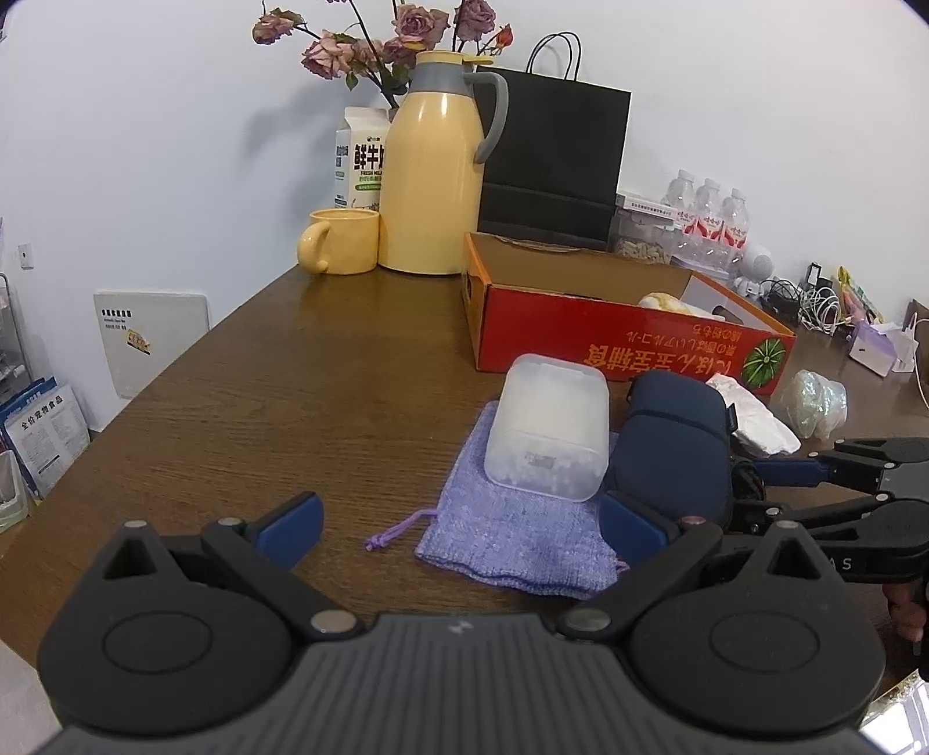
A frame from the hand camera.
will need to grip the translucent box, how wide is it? around 6.3 centimetres
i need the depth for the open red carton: around 33.7 centimetres
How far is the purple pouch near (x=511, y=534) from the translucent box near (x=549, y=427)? around 5.7 centimetres
